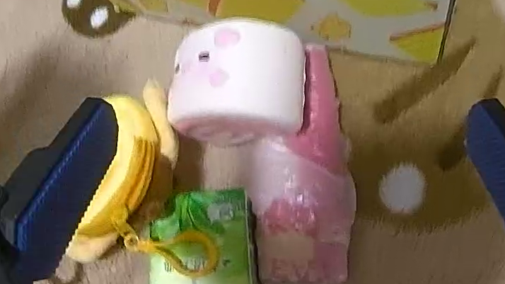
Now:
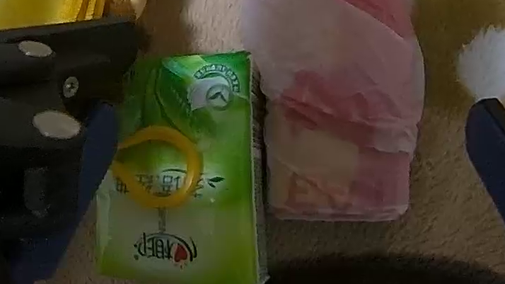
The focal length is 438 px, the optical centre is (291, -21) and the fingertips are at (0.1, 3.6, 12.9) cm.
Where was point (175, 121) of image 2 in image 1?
[200, 228]
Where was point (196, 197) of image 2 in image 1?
[215, 271]
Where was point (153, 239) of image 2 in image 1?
out of view
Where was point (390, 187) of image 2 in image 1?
[333, 264]
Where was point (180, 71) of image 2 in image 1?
[202, 199]
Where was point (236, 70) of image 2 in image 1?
[237, 199]
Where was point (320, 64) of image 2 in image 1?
[286, 194]
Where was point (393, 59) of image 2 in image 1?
[331, 190]
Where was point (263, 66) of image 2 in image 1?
[252, 196]
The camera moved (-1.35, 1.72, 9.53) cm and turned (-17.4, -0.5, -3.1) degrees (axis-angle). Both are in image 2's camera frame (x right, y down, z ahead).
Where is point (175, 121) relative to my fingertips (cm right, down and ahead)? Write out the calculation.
In image 1: (200, 228)
Lens distortion: too large to triangulate
Estimated depth ≈ 12.5 cm
Right of the camera ≈ -3.5 cm
Down from the camera ≈ 4.3 cm
From the fingertips = (right, down, depth) - fingertips = (-3.5, 4.3, 12.5) - (0.1, 3.6, 12.9) = (-3.6, 0.7, -0.4) cm
Between the fingers? maybe
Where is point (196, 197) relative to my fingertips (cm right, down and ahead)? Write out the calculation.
In image 1: (215, 271)
Lens distortion: too large to triangulate
Estimated depth ≈ 11.5 cm
Right of the camera ≈ -2.8 cm
Down from the camera ≈ 6.4 cm
From the fingertips = (right, down, depth) - fingertips = (-2.8, 6.4, 11.5) - (0.1, 3.6, 12.9) = (-2.9, 2.8, -1.4) cm
Between the fingers? no
